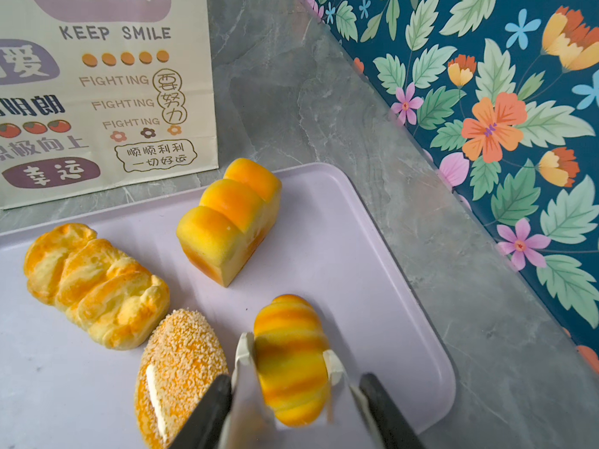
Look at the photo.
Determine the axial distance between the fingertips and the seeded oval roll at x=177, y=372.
6.7 centimeters
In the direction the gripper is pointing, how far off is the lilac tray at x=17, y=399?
7.2 centimeters
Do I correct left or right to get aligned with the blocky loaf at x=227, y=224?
Left
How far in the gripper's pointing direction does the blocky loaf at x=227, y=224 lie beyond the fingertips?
14.4 centimeters
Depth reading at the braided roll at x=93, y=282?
22.0 centimeters
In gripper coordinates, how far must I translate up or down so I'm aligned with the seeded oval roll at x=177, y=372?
7.9 centimeters down
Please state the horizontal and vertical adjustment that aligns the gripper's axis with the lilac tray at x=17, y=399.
20.0 centimeters left and 11.4 centimeters down
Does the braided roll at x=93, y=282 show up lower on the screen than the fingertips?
No
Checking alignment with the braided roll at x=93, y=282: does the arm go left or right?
Left
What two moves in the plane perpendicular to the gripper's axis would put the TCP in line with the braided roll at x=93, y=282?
14.9 centimeters left and 4.7 centimeters down
